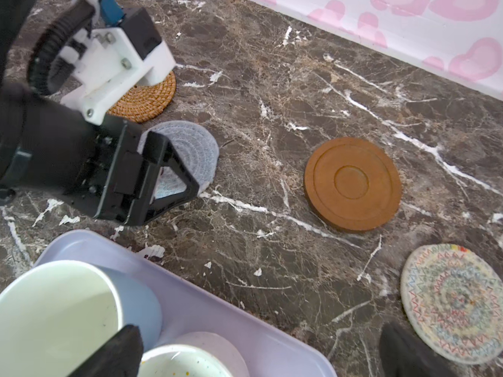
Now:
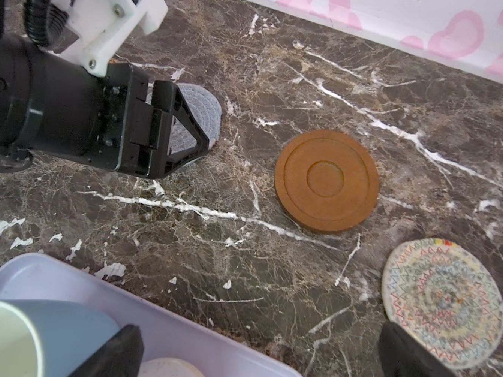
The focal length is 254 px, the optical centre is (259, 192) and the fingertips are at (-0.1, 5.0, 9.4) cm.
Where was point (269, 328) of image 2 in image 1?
[295, 315]
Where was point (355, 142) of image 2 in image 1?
[380, 151]
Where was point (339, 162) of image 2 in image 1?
[365, 168]
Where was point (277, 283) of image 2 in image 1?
[304, 275]
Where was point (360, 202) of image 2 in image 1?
[383, 206]
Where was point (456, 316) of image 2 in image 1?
[469, 316]
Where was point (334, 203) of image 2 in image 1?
[359, 205]
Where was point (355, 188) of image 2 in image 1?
[378, 193]
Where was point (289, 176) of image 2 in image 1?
[317, 177]
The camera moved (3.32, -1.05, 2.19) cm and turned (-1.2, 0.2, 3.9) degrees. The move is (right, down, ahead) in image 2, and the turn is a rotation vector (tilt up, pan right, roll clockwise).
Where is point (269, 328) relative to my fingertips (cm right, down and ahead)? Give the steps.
Match in image 1: (295, 315)
Lens distortion: small
With the camera's turn undone = (295, 315) rotated by (1.2, -0.2, -3.9) degrees = (302, 306)
Disparity in x = 302 − 269 = 33 px
Pixels from centre = 302 − 259 = 43 px
Depth = (focal length × move right − pixels from centre × move ahead) ÷ disparity = (254 × 3.32 − 43 × 2.19) ÷ 33 = (843.28 − 94.17) ÷ 33 = 749.11 ÷ 33 = 22.7 cm
Right of the camera ≈ 0.9 cm
Down from the camera ≈ 11.4 cm
From the fingertips = (right, down, depth) − fingertips = (0.9, 11.4, 22.7) − (-0.1, 5.0, 9.4) = (1.0, 6.4, 13.3) cm
Between the fingers? no
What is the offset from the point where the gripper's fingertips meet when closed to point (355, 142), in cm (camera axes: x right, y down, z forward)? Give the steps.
Match in image 1: (380, 151)
Lens distortion: small
With the camera's turn undone = (380, 151) rotated by (1.2, -0.2, -3.9) degrees = (376, 137)
Disparity in x = 376 − 355 = 21 px
Pixels from centre = 376 − 259 = 117 px
Depth = (focal length × move right − pixels from centre × move ahead) ÷ disparity = (254 × 3.32 − 117 × 2.19) ÷ 21 = (843.28 − 256.23) ÷ 21 = 587.05 ÷ 21 = 28.0 cm
Right of the camera ≈ 10.7 cm
Down from the camera ≈ -5.2 cm
From the fingertips = (right, down, depth) − fingertips = (10.7, -5.2, 28.0) − (-0.1, 5.0, 9.4) = (10.8, -10.2, 18.6) cm
Between the fingers? no
